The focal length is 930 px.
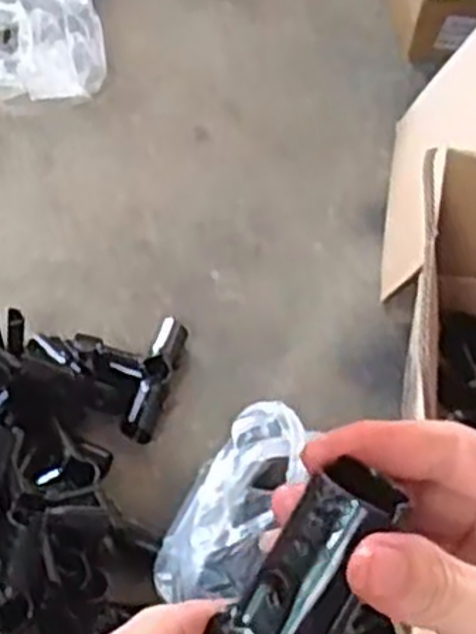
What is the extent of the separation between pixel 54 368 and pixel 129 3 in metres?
0.693

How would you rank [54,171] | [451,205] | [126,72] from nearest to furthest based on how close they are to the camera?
[451,205] → [54,171] → [126,72]

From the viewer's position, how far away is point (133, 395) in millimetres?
898

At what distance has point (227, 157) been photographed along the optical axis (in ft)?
3.809

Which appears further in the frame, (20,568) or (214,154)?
(214,154)

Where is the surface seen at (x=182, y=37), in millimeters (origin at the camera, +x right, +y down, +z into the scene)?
(-78, -386, 1301)

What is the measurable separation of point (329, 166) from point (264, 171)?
0.085 meters

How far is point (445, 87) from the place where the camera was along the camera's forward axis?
112.2 cm

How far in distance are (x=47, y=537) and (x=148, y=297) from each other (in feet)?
1.245

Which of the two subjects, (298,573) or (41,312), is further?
(41,312)

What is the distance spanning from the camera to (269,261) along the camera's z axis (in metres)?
1.067

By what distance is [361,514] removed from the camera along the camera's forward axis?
270 millimetres

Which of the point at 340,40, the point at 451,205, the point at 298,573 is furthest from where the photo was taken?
the point at 340,40

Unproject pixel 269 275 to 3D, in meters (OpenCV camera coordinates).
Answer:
(0.035, -0.047, 1.055)

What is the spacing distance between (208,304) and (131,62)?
1.371 feet

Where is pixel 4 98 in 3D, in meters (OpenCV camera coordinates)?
(-0.294, -0.276, 1.171)

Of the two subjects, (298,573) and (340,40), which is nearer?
(298,573)

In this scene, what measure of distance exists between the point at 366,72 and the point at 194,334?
0.540 m

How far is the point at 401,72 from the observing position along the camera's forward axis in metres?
1.325

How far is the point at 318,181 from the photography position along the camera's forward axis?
1156mm

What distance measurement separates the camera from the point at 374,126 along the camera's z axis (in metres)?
1.244

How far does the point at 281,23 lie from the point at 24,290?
62.1 cm

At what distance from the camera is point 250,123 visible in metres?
1.214
